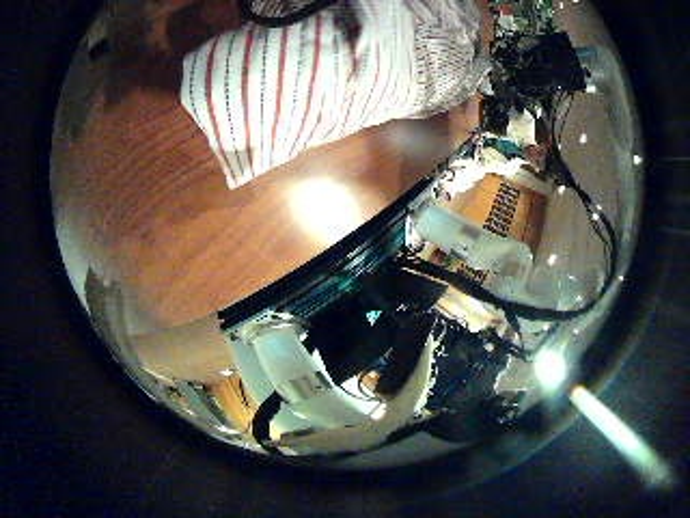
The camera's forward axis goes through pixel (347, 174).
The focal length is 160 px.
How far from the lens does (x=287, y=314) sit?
9.07 inches

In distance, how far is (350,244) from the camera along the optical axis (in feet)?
0.979

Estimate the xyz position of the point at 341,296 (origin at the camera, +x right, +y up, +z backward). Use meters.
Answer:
(-0.014, -0.291, -0.332)

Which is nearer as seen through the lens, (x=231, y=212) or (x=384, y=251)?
(x=231, y=212)

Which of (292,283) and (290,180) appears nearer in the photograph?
(290,180)

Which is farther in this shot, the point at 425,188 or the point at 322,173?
the point at 425,188

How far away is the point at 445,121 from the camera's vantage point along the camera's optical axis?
0.756ft

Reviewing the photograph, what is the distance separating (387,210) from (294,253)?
0.250 meters

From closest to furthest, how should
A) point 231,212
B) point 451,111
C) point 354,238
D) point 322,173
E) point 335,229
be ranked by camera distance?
1. point 231,212
2. point 322,173
3. point 335,229
4. point 451,111
5. point 354,238

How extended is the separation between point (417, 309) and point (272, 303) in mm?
325

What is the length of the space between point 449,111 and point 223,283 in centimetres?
36.5

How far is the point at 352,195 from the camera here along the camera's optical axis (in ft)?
0.517

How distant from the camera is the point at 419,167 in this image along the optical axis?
22.0 cm

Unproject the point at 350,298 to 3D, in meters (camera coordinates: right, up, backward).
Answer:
(0.007, -0.324, -0.361)

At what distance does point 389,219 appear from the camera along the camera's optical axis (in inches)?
13.15

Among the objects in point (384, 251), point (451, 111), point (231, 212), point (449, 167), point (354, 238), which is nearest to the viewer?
point (231, 212)

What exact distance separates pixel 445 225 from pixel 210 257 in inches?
16.68

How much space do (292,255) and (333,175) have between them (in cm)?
8.4

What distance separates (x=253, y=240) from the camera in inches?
4.32

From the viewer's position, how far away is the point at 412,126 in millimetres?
181

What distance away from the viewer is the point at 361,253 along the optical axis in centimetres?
31.2

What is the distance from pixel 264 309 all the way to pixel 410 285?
37.2cm

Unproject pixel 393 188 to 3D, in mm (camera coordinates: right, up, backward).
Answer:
(57, -17, -197)
